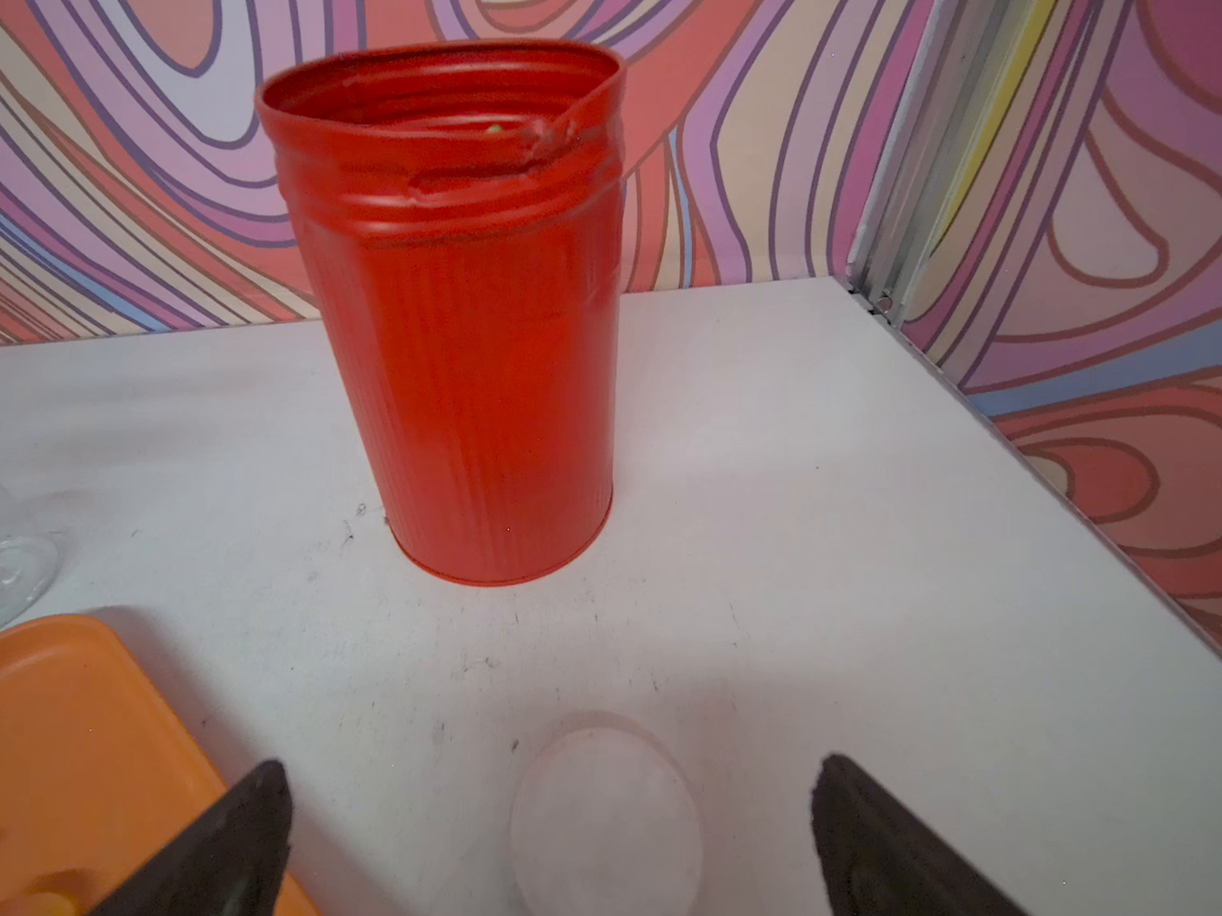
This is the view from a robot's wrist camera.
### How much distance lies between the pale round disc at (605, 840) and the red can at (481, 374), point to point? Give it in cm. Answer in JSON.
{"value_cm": 13}

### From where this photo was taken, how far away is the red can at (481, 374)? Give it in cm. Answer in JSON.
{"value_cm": 16}

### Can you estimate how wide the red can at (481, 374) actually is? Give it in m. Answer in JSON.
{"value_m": 0.09}

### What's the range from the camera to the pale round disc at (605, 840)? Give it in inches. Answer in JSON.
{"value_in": 6}

